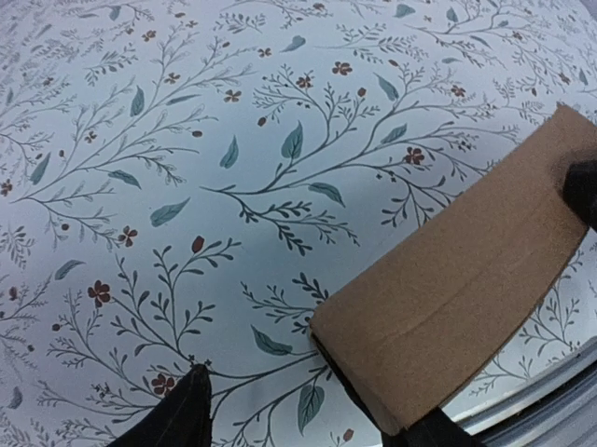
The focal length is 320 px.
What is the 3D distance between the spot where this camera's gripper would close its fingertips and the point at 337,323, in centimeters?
2.4

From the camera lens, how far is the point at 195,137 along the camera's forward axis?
224mm

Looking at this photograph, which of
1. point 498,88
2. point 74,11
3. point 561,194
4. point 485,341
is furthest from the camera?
point 74,11

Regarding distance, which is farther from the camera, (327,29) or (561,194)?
(327,29)

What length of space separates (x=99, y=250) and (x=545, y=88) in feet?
1.444

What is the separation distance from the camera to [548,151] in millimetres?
117

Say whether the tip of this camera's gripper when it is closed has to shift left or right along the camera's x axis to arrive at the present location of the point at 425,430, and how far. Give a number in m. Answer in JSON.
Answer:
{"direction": "right", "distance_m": 0.030}

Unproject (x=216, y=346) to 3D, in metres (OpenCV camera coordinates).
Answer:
(-0.049, 0.079, 0.182)

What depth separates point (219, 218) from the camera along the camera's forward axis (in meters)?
0.206

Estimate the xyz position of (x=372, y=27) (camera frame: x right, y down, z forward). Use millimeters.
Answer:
(74, -183, 261)

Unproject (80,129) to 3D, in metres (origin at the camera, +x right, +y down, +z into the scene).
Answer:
(-0.190, -0.079, 0.231)

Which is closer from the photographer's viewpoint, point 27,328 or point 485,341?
point 485,341

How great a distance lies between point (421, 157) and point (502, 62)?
17.2 centimetres

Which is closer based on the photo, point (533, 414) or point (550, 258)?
point (550, 258)

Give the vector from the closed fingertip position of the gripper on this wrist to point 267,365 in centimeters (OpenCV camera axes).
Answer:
(-1.7, 3.6, 8.6)

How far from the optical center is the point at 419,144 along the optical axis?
0.728 ft

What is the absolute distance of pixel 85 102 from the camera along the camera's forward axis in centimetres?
24.0

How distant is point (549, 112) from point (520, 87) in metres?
0.041

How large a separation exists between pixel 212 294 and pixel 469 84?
27.5 centimetres

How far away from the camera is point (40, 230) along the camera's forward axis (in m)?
0.203

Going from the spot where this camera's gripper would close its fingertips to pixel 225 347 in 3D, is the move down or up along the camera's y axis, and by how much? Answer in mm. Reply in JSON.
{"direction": "down", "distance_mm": 27}

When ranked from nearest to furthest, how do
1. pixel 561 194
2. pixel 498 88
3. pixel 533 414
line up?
pixel 561 194, pixel 533 414, pixel 498 88

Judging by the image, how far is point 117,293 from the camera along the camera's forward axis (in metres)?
0.190

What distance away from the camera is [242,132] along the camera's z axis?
0.737 feet

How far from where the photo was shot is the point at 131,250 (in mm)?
199

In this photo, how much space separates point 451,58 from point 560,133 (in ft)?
0.562

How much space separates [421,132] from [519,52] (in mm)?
198
